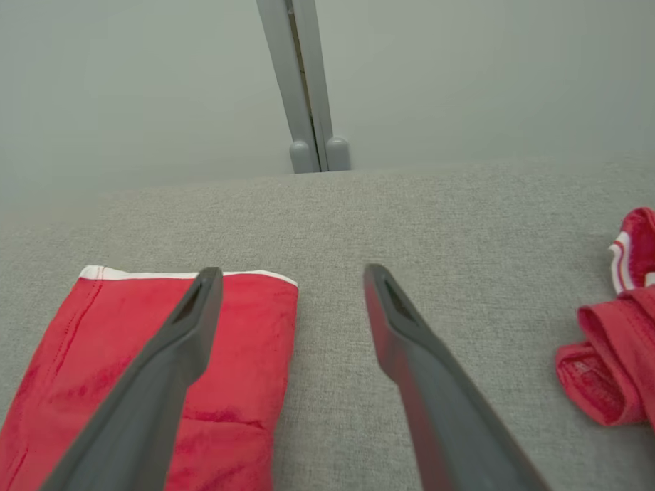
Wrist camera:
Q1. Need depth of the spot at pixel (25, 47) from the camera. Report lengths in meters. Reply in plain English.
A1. Along the camera's viewing axis, the spot at pixel (25, 47) is 0.551 m out.

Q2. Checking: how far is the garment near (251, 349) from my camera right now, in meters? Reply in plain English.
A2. Relative to the camera, the garment near (251, 349) sits at a depth of 0.186 m.

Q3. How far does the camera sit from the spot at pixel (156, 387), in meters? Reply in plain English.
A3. The spot at pixel (156, 387) is at a depth of 0.066 m.

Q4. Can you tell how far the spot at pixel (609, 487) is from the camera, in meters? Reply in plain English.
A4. The image puts the spot at pixel (609, 487) at a depth of 0.162 m.

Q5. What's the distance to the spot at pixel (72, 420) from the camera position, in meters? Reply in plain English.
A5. Seen from the camera, the spot at pixel (72, 420) lies at a depth of 0.158 m.

